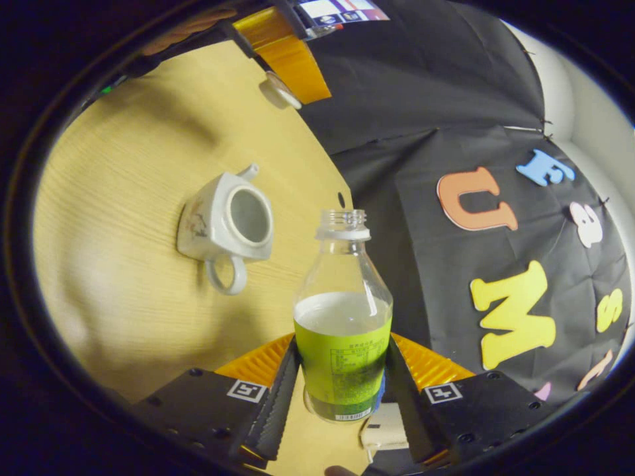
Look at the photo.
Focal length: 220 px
Q1. Using depth, how far is the spot at pixel (296,347) from the spot at pixel (448,146)?
(A) 89.6 centimetres (B) 42.3 centimetres
A1. A

Q2. What depth does the camera see the spot at pixel (403,391) at?
(A) 30.6 centimetres (B) 7.5 centimetres (C) 11.9 centimetres (D) 19.1 centimetres
A2. B

Q3. How long would a straight line from the spot at pixel (403,391) to the spot at pixel (417,321) be?
(A) 23.8 centimetres (B) 38.0 centimetres (C) 60.8 centimetres
A3. C

Q4. Estimate the distance from the camera to the spot at pixel (385,213).
(A) 46.6 centimetres (B) 70.5 centimetres
A4. B

Q5. Depth comparison between the spot at pixel (448,146) and the spot at pixel (296,347): which is farther?
(A) the spot at pixel (448,146) (B) the spot at pixel (296,347)
A5. A

Q6. Does the spot at pixel (417,321) fall at a range of less than 20 centimetres from the camera?
(A) No (B) Yes
A6. A

